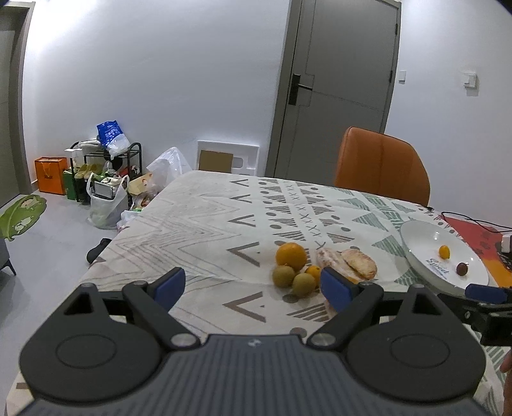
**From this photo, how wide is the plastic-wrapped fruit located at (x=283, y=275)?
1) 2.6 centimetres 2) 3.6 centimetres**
1

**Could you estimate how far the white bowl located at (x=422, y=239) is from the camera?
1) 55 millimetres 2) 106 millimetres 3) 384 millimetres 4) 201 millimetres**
3

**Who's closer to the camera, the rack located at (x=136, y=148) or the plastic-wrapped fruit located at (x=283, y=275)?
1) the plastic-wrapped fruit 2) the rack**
1

